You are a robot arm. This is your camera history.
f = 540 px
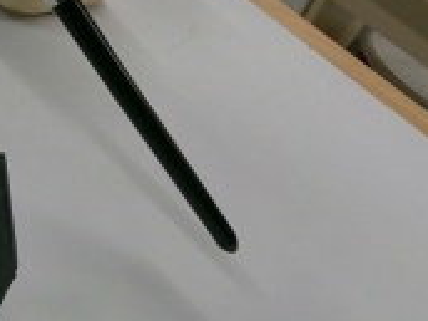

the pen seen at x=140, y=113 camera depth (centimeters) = 15.8
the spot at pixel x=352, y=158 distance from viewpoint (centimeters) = 32.9
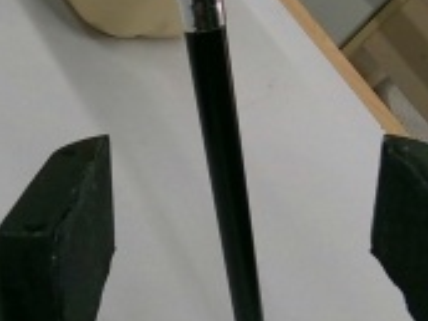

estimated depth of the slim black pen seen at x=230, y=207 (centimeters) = 11.6
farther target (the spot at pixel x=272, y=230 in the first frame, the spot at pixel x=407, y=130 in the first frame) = spot at pixel x=407, y=130 in the first frame
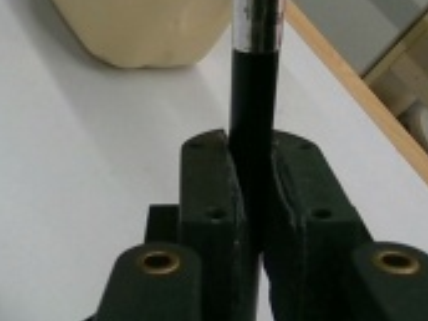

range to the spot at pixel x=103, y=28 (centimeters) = 24.1
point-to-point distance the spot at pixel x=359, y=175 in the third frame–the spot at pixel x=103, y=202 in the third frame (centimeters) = 18.1
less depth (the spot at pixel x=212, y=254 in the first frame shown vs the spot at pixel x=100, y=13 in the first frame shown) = spot at pixel x=212, y=254 in the first frame shown
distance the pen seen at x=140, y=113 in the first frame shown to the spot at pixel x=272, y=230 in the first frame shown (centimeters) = 11.7
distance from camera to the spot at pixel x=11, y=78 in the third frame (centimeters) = 22.0
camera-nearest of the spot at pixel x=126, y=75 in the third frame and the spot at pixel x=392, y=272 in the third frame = spot at pixel x=392, y=272 in the third frame
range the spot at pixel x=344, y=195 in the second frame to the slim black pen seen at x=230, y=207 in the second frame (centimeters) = 19.6
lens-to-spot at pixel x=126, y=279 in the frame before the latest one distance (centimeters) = 17.9
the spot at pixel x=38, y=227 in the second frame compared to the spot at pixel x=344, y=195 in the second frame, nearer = spot at pixel x=38, y=227 in the second frame
